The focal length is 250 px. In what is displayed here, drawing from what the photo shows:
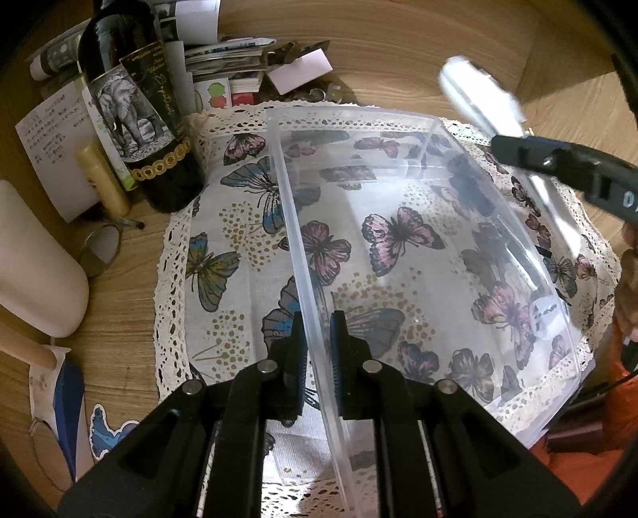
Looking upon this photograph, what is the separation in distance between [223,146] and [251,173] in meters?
0.055

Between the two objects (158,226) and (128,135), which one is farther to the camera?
(158,226)

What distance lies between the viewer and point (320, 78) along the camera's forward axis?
0.289 metres

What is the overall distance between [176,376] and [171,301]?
5.7cm

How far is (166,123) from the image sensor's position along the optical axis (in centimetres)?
14.6

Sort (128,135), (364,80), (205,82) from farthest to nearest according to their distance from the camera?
(364,80), (205,82), (128,135)

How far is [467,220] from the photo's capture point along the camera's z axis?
223mm

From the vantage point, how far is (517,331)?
0.160 m

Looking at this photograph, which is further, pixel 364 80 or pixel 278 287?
pixel 364 80

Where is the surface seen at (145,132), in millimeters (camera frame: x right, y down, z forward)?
(-133, -96, 135)

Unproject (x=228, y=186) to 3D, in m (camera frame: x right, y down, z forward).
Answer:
(-0.087, -0.068, 0.218)

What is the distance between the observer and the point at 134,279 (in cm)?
17.5

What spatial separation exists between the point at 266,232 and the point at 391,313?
0.380 ft

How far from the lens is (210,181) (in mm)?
223

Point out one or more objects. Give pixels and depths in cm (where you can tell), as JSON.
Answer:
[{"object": "clear plastic bin", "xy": [403, 167]}, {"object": "butterfly-print cloth", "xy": [223, 271], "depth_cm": 17.4}, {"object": "dark wine bottle", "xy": [136, 104], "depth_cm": 11.3}, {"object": "white cylinder", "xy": [36, 263]}]

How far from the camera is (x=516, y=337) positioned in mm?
157

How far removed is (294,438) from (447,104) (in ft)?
1.715

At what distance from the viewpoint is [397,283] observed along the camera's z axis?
0.179 m
